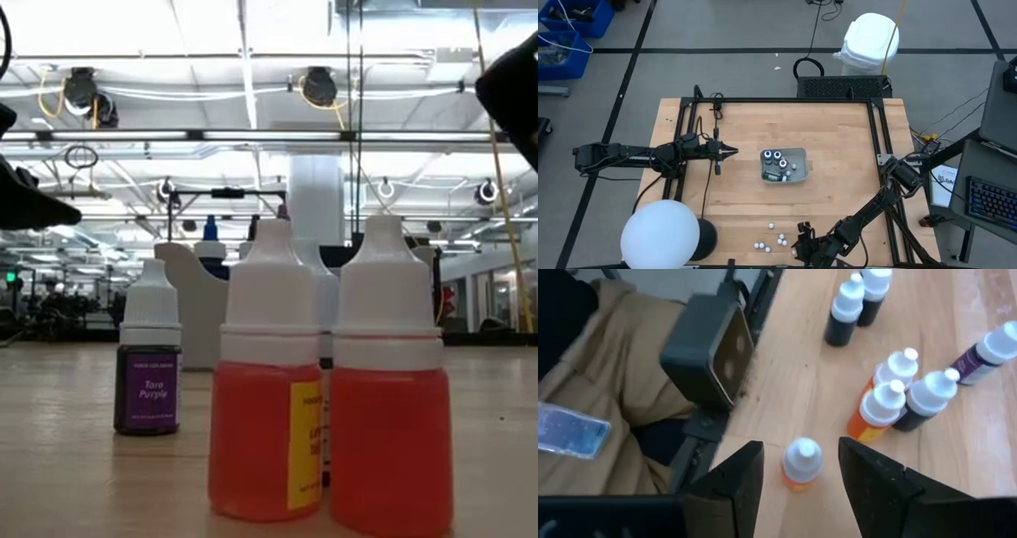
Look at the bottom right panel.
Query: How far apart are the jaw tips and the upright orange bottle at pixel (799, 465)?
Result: Estimated at 0.6 inches.
